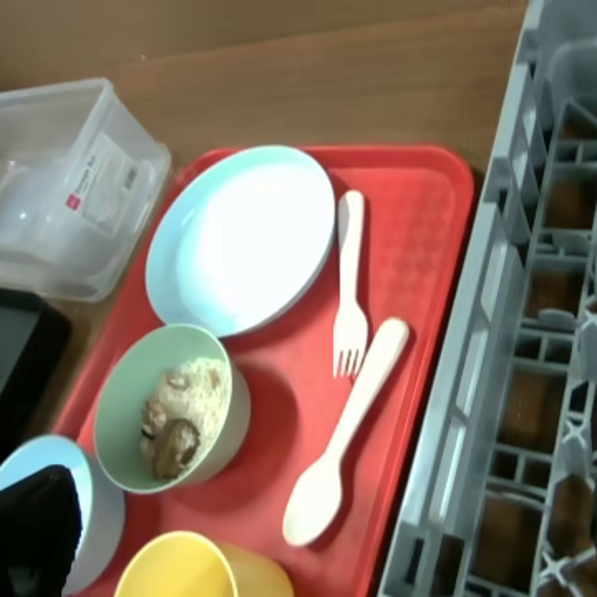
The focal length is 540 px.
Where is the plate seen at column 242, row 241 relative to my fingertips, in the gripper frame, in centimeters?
Move 8.2 centimeters left, 7.8 centimeters down and 37.1 centimeters forward.
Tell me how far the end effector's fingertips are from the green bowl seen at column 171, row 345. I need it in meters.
About 0.336 meters straight-line.
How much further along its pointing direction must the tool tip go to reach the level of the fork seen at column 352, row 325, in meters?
Looks like 0.266 meters.
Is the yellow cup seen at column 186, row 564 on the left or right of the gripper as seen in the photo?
Left, as far as I can tell.
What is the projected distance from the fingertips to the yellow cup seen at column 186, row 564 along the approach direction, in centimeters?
About 14.2 centimeters along the axis.
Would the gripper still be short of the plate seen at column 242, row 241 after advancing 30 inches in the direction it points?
no
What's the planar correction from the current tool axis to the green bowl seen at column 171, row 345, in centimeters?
You'd move 12.5 centimeters left and 13.1 centimeters down.
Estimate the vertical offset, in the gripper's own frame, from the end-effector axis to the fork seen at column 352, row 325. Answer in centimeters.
The up/down move of the end effector in its own frame that lines it up with the fork seen at column 352, row 325 is 10.5 centimeters down.
